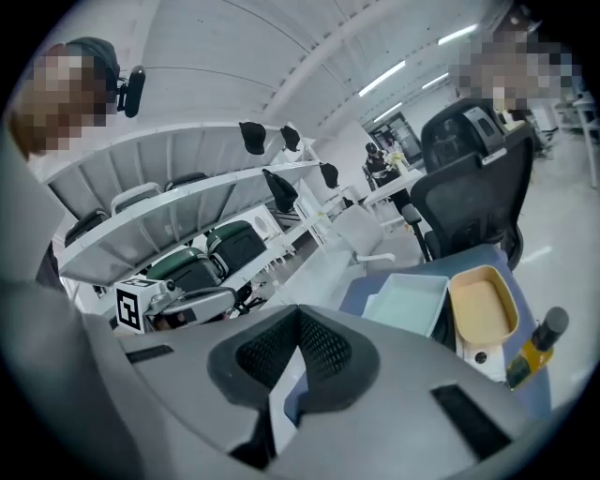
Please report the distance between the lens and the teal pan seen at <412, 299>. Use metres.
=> 0.30 meters.
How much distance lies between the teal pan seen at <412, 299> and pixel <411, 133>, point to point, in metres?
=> 6.05 meters.
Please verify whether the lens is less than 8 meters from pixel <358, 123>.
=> Yes.
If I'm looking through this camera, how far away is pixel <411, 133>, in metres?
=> 3.48 meters.
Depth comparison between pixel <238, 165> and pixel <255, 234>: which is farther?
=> Pixel <238, 165>.
